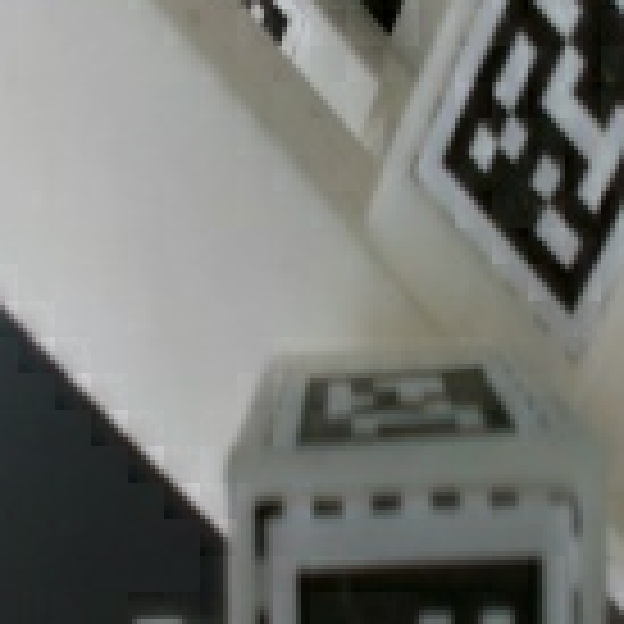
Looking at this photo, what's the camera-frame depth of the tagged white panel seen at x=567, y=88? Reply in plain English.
7.8 cm, roughly.
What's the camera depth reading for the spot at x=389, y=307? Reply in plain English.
Roughly 8.4 cm.
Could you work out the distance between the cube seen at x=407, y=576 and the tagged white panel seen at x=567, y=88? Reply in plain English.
It's about 4.0 cm.
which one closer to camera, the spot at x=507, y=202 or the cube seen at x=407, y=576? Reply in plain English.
Closer: the cube seen at x=407, y=576
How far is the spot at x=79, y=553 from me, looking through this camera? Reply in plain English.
Approximately 21.2 cm.
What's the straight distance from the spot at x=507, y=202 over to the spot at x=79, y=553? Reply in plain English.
~16.5 cm
